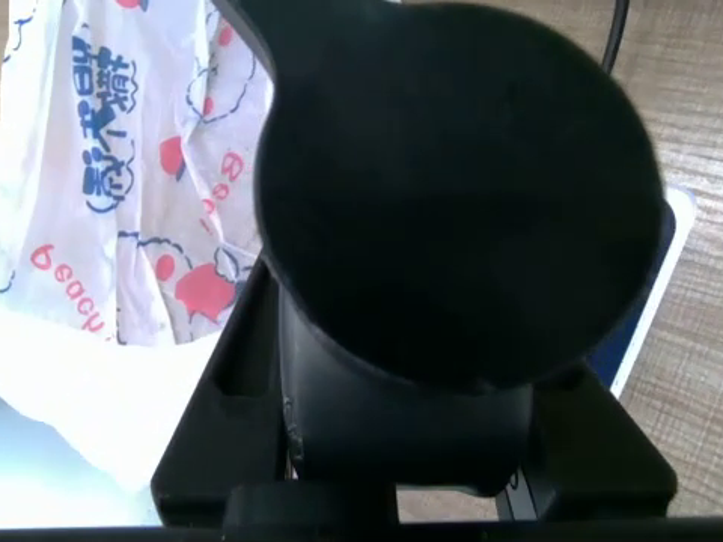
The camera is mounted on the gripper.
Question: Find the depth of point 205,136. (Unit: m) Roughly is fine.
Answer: about 0.30 m

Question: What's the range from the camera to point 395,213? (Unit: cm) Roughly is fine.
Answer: about 5 cm

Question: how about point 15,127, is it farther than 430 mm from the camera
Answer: no

